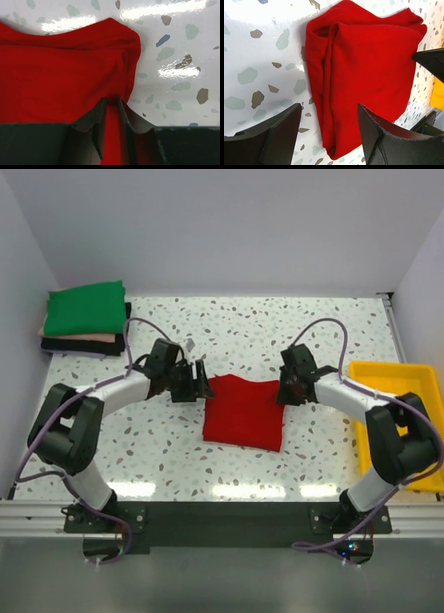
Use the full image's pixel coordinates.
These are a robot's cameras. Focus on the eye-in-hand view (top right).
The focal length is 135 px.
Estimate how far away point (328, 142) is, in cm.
20.9
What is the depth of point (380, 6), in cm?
20.8
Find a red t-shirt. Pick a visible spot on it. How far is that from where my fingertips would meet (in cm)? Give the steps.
Where the fingertips would meet: pixel (328, 105), depth ≈ 14.8 cm
Red t-shirt: pixel (368, 69), depth ≈ 20.0 cm
Forward = object depth − fingertip depth = 20.0 − 14.8 = 5.2 cm
Right of the fingertips ≈ 5.6 cm
Down from the fingertips ≈ -4.6 cm
Distance = √(forward² + right² + down²) = √(5.2² + 5.6² + (-4.6)²) = 8.9 cm
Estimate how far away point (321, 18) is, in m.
0.150
